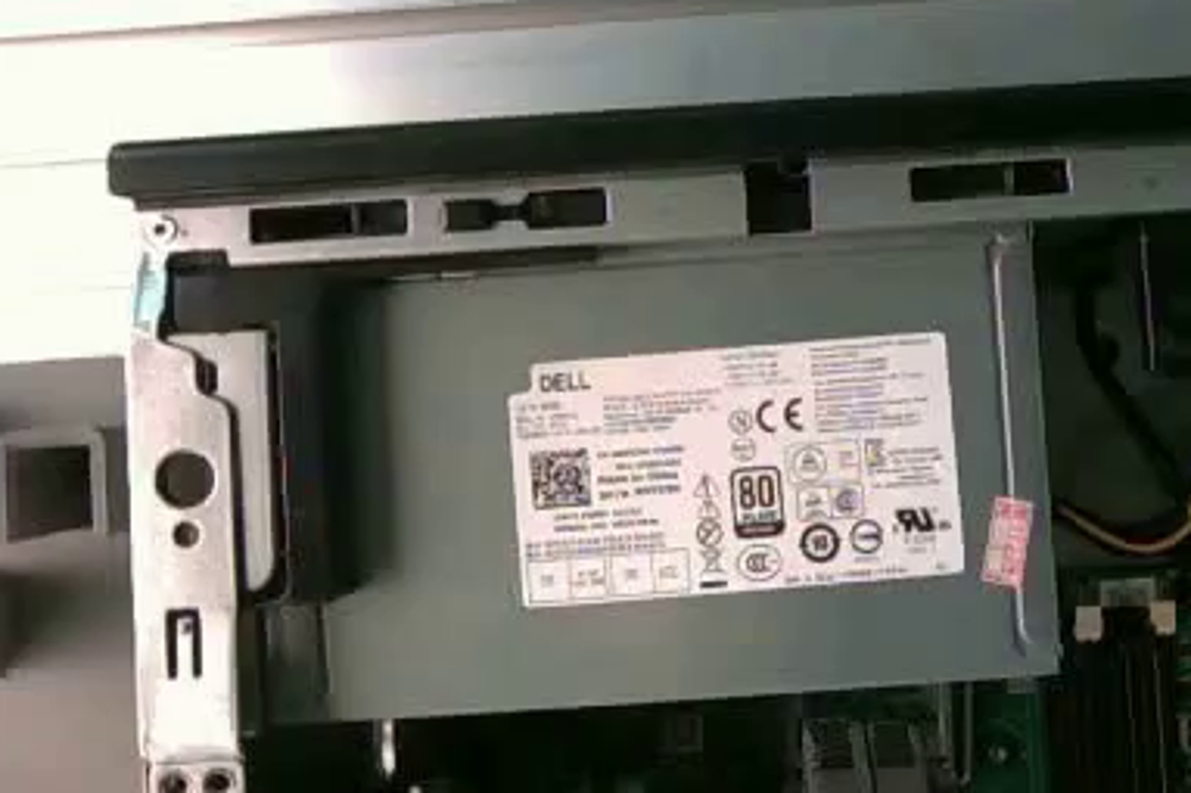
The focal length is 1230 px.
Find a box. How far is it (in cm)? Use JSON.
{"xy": [682, 483], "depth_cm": 21.5}
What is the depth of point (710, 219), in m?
0.207
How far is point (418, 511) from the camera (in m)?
0.213
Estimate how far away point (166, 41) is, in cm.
37.8
